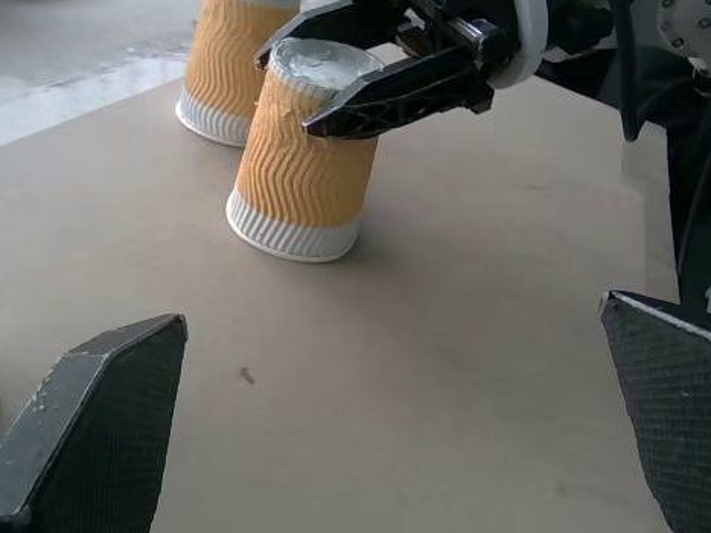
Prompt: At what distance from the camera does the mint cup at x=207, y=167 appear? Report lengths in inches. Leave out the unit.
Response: not in view

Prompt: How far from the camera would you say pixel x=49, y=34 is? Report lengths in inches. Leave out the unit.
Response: 16.4

